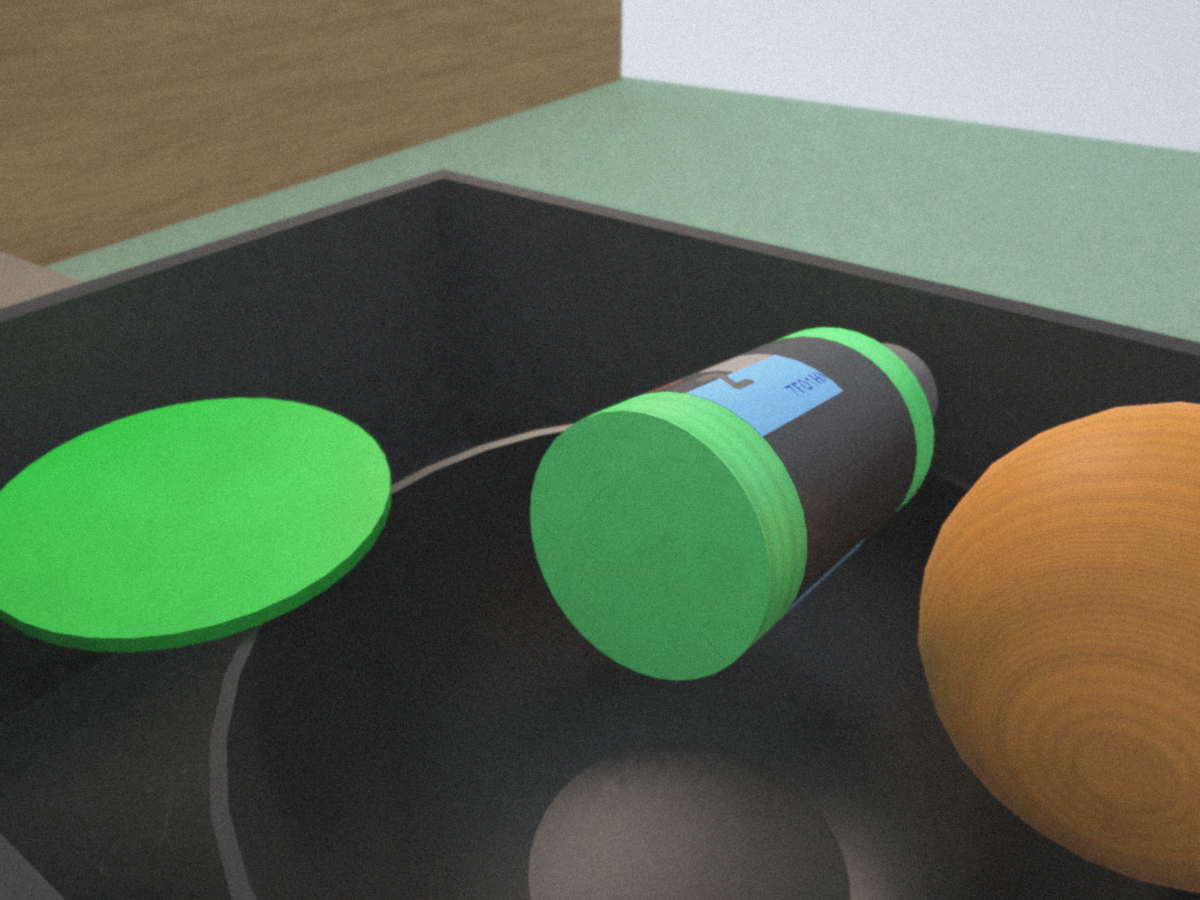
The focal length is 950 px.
Estimate depth: the coaster @ <187, 523>.
0.229 m.
Estimate the camera's range to the spot at pixel <940, 487>.
0.259 m or so.
Need to know how much deeper the spot at pixel <55, 87> is than the spot at pixel <349, 292>.
The spot at pixel <55, 87> is farther by 2.227 m.
In this picture, how far from the camera is the bottle @ <728, 495>?
Roughly 0.158 m.
How far does the coaster @ <187, 523> sit from the bottle @ <728, 495>?
Roughly 0.141 m.
